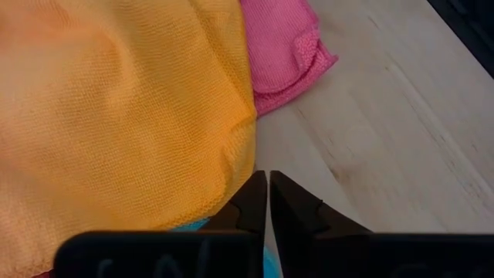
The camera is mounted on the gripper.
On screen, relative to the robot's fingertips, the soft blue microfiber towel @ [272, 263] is lower.
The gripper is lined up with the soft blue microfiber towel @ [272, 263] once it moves 0.5 cm right and 7.9 cm down.
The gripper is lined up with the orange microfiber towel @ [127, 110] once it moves 7.6 cm left and 2.5 cm up.
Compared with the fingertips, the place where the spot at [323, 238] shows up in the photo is lower.
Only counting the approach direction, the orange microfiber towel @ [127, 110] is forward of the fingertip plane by 3.6 cm.
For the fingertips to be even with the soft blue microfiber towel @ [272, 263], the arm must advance 3.3 cm.
